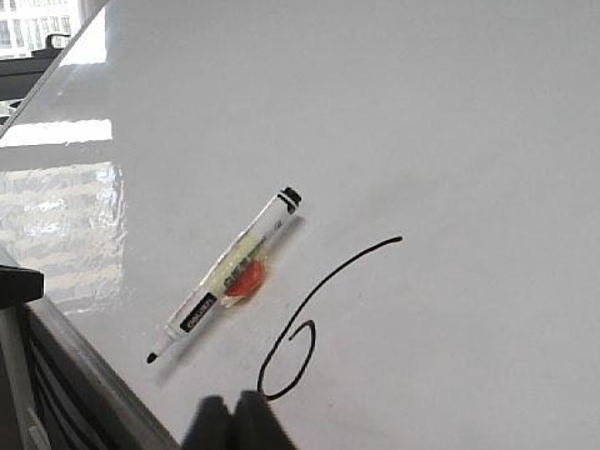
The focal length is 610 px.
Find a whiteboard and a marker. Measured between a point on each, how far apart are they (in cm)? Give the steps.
Whiteboard: at (450, 119), depth ≈ 34.8 cm
Marker: at (284, 203), depth ≈ 38.8 cm
Gap in the image plane ≈ 10.0 cm
Depth gap = 38.8 − 34.8 = 4.0 cm
Straight-line distance = √(gap in the image plane² + depth gap²) = √(10.0² + 4.0²) = 10.8 cm
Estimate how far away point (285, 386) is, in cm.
32.2
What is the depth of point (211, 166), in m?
0.490
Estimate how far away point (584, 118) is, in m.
0.294
